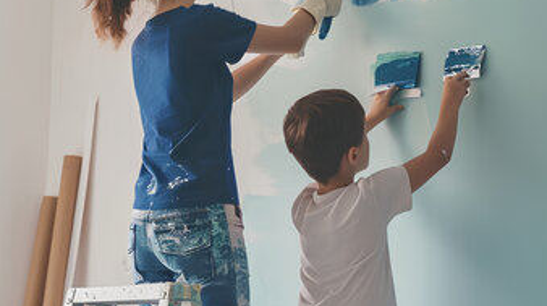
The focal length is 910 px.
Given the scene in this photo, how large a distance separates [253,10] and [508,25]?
2.83ft

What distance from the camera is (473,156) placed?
6.18ft

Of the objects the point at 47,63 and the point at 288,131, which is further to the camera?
the point at 47,63

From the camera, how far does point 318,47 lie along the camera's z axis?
229 centimetres

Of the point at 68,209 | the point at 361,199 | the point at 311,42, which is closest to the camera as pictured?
the point at 361,199

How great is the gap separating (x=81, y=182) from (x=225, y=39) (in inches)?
56.4

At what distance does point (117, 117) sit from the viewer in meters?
3.03

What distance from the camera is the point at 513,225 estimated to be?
1.79 m

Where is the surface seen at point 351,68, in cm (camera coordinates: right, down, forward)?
(19, -20, 218)

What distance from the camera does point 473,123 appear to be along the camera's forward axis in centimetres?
189

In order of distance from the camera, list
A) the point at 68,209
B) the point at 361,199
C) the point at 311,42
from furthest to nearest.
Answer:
the point at 68,209 → the point at 311,42 → the point at 361,199

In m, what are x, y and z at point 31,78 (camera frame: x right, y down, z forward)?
(-0.88, -0.27, 3.33)

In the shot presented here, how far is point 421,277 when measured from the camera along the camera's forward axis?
197cm

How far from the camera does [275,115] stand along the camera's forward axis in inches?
95.0

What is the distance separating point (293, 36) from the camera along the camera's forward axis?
6.50 ft

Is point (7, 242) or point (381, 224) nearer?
point (381, 224)

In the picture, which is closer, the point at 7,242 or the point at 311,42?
the point at 311,42

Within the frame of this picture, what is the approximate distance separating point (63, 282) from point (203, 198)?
148cm

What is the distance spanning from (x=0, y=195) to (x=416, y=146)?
1.76 m

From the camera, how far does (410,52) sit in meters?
2.03

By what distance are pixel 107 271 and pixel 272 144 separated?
0.89 meters

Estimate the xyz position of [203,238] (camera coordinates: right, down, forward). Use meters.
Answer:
(-0.13, 0.16, 1.75)

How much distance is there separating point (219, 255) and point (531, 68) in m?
0.71
